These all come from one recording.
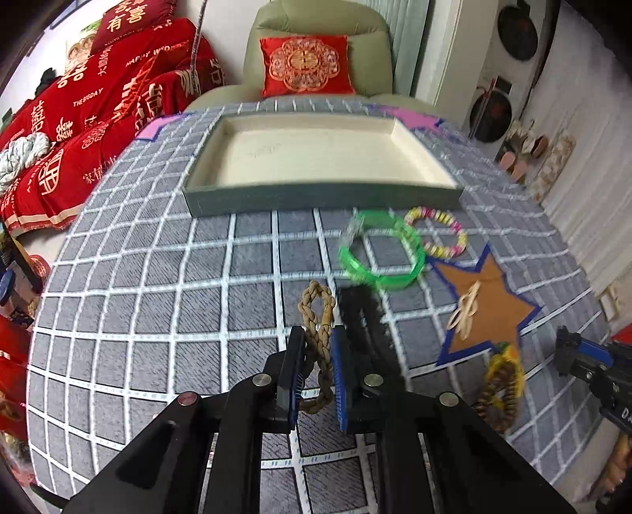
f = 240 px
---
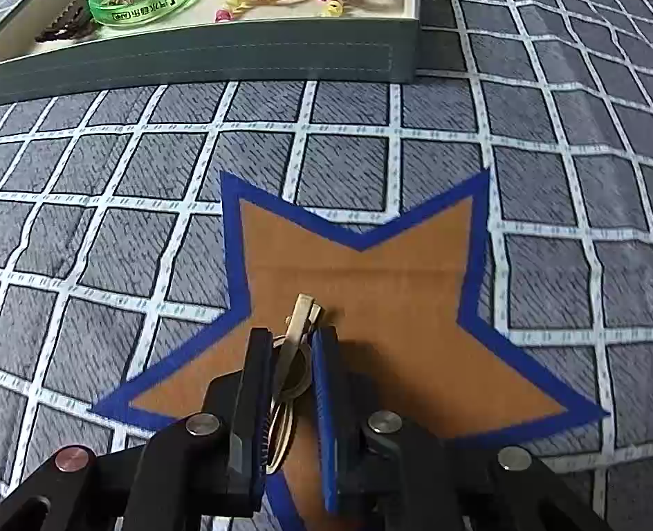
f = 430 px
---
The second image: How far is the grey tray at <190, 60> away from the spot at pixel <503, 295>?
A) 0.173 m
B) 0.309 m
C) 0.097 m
A)
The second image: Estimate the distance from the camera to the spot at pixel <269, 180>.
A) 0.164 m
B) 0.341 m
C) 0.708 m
A)
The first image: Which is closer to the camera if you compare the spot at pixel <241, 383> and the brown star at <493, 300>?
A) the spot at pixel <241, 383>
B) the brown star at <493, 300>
A)
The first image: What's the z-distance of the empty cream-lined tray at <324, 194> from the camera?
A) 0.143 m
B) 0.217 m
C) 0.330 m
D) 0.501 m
B)
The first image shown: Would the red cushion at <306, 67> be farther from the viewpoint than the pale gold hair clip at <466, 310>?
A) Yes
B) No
A)
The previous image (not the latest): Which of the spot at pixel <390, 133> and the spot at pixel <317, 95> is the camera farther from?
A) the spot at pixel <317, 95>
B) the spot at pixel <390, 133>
A)
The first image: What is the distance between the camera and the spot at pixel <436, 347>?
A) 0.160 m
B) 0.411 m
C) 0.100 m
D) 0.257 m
A)
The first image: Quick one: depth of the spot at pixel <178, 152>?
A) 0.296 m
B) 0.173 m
A)
